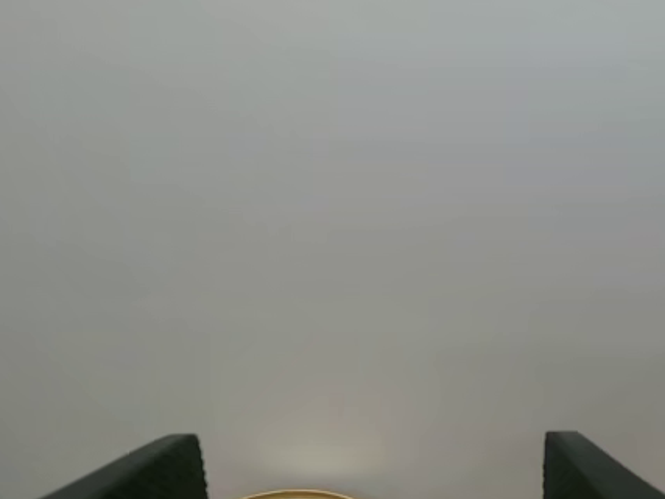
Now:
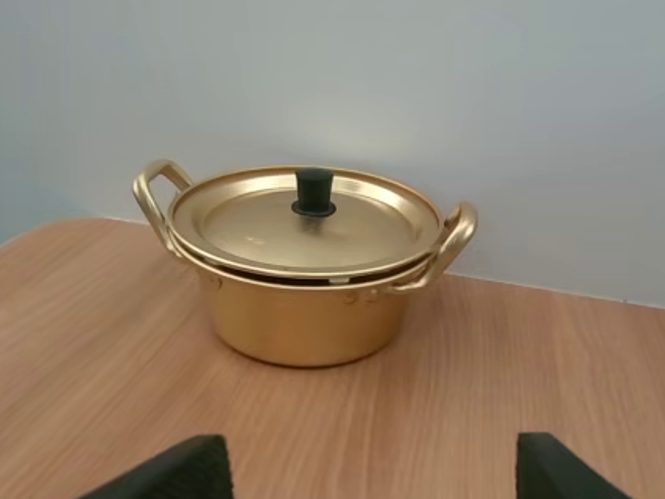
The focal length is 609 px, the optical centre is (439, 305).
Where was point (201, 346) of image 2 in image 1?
out of view
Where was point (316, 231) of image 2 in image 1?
out of view
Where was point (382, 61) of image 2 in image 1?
[340, 400]
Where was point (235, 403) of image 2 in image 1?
out of view
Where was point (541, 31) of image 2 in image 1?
[469, 371]
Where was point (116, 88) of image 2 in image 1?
[111, 432]
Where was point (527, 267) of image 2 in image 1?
out of view
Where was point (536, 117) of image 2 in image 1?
[474, 434]
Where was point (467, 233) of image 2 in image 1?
out of view
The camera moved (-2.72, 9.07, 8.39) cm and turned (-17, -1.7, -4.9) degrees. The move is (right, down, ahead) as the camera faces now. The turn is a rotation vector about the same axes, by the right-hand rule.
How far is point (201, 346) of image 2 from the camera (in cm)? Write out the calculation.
Match in image 1: out of view, so can't triangulate
Estimated depth: about 37.1 cm
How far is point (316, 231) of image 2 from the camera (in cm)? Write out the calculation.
Match in image 1: out of view, so can't triangulate
Estimated depth: about 36.1 cm
